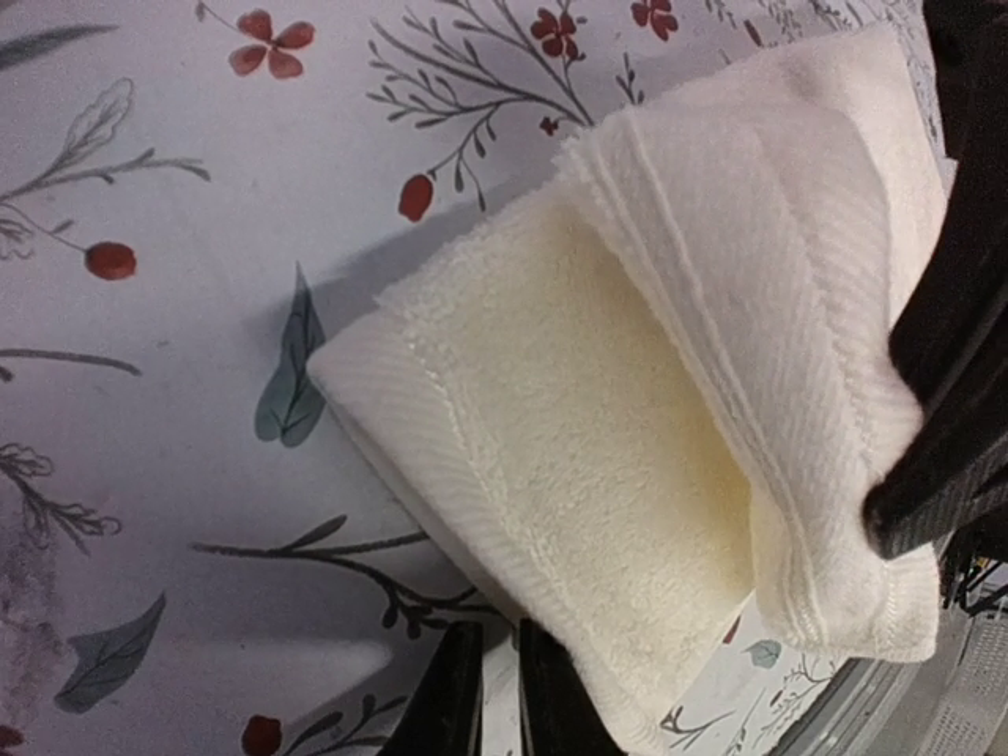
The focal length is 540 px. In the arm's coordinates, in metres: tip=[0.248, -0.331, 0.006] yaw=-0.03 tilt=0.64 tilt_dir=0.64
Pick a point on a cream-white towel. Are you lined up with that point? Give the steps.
Cream-white towel: at (515, 389)
Spot straight below the gripper: (489, 631)
Offset right in the picture ≈ 0.001 m
Offset up in the picture ≈ 0.049 m
Picture right, in the arm's axes = (cos(yaw), sin(yaw)) = (cos(-0.03), sin(-0.03)) = (1.000, -0.030)
Picture up, in the arm's axes = (-sin(yaw), cos(yaw)) = (0.030, 1.000)
Move = offset right × picture right + offset up × picture up = 0.001 × (1.000, -0.030) + 0.049 × (0.030, 1.000) = (0.002, 0.049) m
New position = tip + move = (0.248, -0.331) + (0.002, 0.049) = (0.250, -0.282) m
Distance to move = √(0.002² + 0.049²) = 0.049 m
Lined up (within 0.02 m)? 0.049 ≥ 0.02, so no
